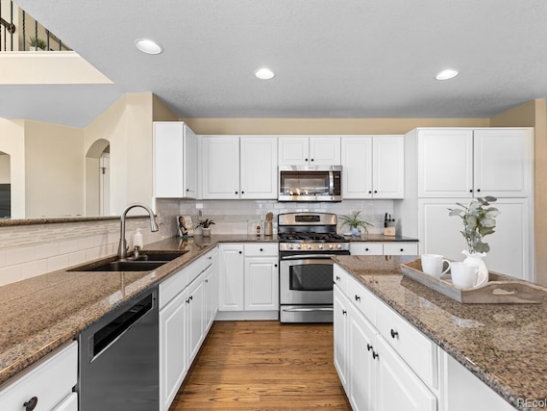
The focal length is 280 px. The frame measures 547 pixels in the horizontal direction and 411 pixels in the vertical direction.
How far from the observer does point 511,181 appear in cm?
320

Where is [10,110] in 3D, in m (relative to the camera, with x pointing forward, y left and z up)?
(3.33, 3.12, 1.13)

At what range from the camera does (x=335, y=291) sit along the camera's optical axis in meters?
2.02

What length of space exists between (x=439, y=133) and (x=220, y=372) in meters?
3.26

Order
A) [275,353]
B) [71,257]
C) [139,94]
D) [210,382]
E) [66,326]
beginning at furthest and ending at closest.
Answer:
[139,94] > [275,353] > [210,382] > [71,257] > [66,326]

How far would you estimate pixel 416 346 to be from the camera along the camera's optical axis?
926 mm

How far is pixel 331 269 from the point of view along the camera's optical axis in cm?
308

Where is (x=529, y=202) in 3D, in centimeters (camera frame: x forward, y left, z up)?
(318, -284, 3)

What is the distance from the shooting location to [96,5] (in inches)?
64.9

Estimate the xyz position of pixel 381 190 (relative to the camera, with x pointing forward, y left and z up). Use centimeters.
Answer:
(353, -133, 19)

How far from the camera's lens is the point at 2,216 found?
3.94m

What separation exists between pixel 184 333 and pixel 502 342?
176 centimetres

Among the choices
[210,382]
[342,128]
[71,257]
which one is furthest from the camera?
[342,128]

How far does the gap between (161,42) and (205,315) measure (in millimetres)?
2219

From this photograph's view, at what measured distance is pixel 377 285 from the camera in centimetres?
130

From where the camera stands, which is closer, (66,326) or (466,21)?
(66,326)

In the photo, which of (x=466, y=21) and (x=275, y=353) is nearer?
(x=466, y=21)

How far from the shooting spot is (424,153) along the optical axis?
10.5 ft

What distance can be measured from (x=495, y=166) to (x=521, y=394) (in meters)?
3.45

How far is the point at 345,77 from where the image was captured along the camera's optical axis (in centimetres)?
262

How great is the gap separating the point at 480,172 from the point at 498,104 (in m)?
0.88

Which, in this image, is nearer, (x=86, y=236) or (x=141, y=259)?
(x=86, y=236)

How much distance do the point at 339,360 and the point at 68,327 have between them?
1.62 metres
